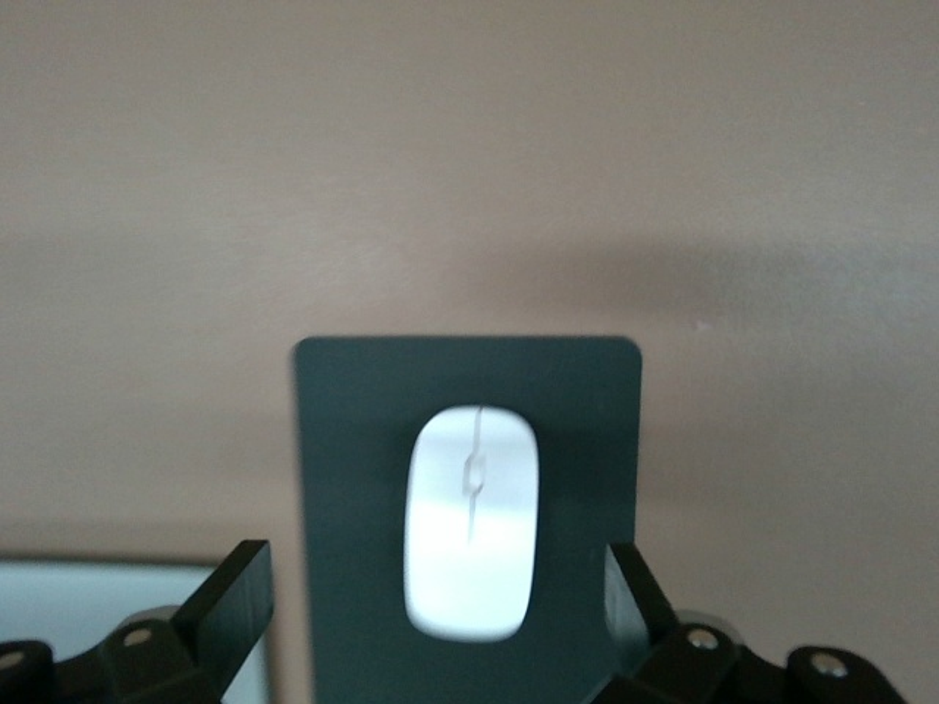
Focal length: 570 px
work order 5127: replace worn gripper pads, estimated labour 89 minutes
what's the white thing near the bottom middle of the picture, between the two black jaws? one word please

mouse

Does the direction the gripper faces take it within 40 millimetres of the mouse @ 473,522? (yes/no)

Yes.

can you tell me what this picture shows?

a white computer mouse sits on a dark mat on a plain beige-brown surface, with black gripper fingers at the bottom and part of a pale object in the lower left corner.

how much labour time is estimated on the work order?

89 minutes

